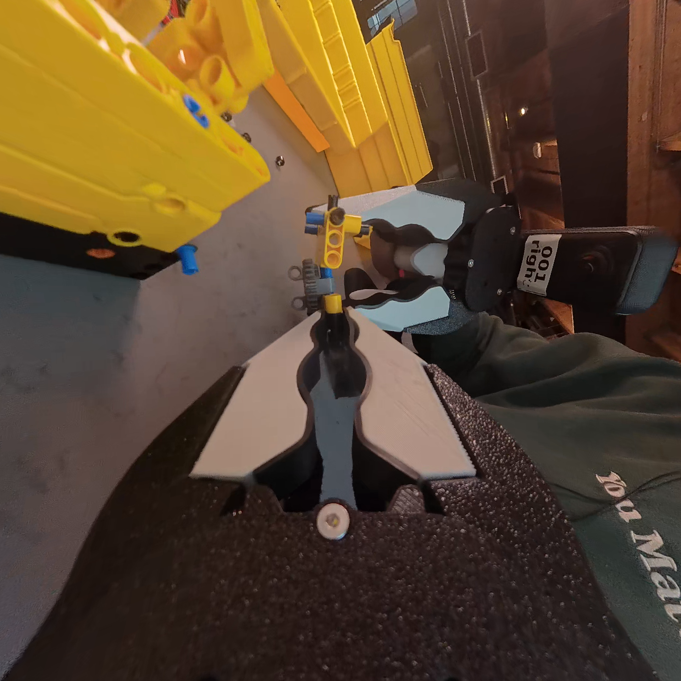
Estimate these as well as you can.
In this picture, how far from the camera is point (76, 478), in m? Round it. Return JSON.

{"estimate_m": 0.08}

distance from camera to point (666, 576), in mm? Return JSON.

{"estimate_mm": 164}

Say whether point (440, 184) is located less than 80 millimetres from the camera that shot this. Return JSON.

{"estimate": false}

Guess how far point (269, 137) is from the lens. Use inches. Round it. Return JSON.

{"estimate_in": 10}

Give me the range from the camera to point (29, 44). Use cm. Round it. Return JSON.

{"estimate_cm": 3}

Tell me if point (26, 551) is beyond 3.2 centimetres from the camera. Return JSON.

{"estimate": true}

